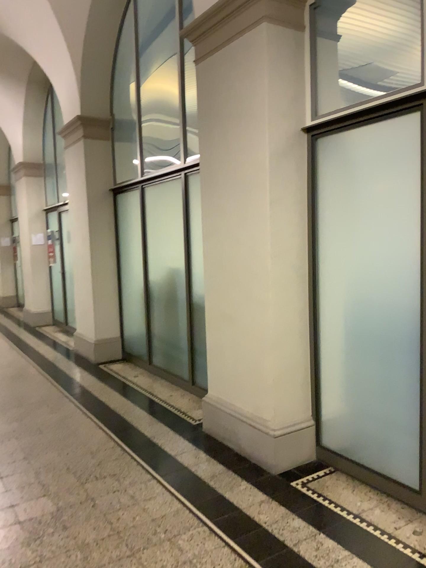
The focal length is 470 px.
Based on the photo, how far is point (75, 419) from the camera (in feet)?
13.2

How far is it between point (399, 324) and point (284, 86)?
5.28ft

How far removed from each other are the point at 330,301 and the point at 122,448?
1830mm

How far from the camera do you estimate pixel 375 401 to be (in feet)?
9.04

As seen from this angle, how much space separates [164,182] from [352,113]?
8.34ft

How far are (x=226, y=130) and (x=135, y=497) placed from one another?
2408 mm

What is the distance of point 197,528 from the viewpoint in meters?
2.45

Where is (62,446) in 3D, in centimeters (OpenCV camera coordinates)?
(-111, 124, 349)

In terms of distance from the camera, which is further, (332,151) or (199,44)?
(199,44)

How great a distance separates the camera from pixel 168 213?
15.9 ft

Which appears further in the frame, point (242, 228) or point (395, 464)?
point (242, 228)

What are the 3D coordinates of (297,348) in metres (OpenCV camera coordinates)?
(0.56, 0.46, 3.08)

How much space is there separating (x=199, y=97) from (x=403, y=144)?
1562mm

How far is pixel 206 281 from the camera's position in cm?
359

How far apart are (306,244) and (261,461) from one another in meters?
1.45

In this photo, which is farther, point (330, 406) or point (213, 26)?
point (213, 26)

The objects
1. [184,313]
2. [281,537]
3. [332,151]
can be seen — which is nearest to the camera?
[281,537]

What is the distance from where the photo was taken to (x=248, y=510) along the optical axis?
8.52ft

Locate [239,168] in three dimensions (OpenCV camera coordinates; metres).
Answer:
(0.18, -0.72, 3.13)

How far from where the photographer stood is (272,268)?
3.00 meters

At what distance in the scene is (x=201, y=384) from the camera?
179 inches

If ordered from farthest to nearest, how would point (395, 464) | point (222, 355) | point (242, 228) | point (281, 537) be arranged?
point (222, 355), point (242, 228), point (395, 464), point (281, 537)

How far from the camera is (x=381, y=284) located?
8.76ft
